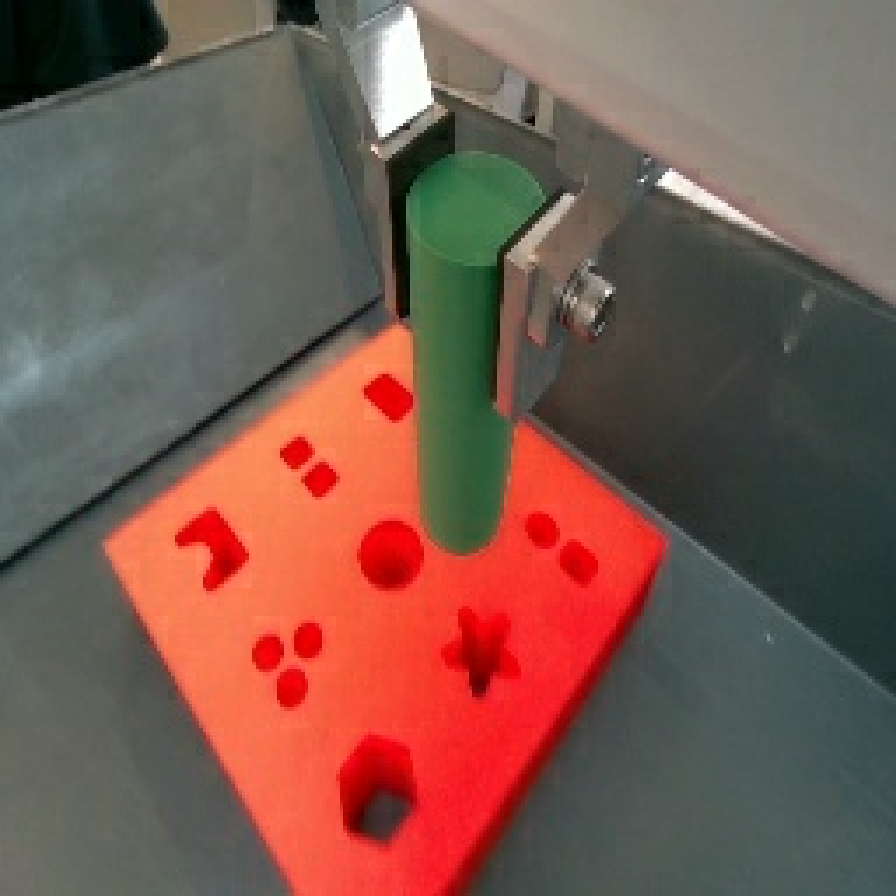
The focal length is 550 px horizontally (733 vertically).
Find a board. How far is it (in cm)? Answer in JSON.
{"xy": [351, 666], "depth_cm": 26.6}
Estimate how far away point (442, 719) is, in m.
0.253
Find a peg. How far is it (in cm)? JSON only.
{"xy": [467, 386], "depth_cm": 13.5}
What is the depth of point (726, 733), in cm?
30.1
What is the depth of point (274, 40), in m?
0.494
